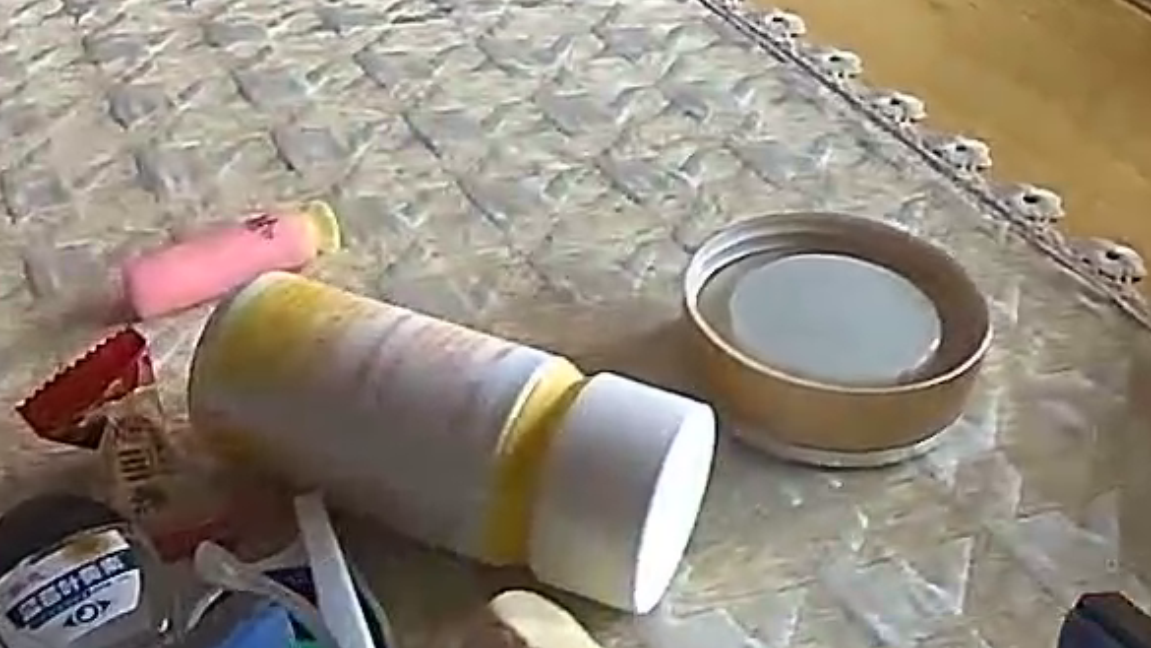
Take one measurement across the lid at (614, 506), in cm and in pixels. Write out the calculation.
Actual size ≈ 4.3 cm
Edges: (585, 595), (654, 388)
Size in pixels = √((654 − 585)² + (595 − 388)²) = 218 px
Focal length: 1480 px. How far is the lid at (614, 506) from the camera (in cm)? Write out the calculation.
Distance = focal length × actual size / size in pixels = 1480 × 4.3 / 218 = 29.2 cm
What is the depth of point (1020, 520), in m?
0.334
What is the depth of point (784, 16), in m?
0.554
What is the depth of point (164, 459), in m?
0.303
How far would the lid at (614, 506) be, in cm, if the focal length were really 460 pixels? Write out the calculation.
Distance = focal length × actual size / size in pixels = 460 × 4.3 / 218 = 9.1 cm
